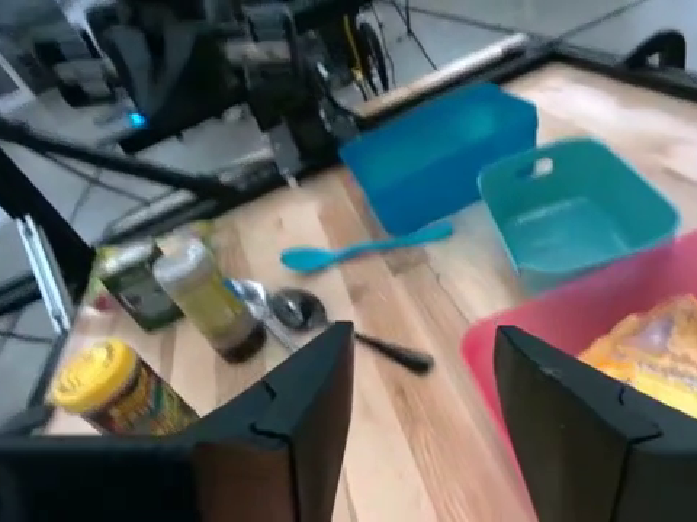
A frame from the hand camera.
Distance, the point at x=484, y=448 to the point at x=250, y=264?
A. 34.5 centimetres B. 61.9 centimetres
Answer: A
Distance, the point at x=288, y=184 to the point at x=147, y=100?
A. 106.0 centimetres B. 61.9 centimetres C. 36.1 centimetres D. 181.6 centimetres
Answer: C
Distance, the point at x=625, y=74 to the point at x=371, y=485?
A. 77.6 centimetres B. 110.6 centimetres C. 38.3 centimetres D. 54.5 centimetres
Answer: D
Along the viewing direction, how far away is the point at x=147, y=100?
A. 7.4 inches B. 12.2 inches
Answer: B
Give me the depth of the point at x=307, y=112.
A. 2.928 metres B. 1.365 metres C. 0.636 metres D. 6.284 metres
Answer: C
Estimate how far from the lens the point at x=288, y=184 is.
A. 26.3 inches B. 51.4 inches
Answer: A
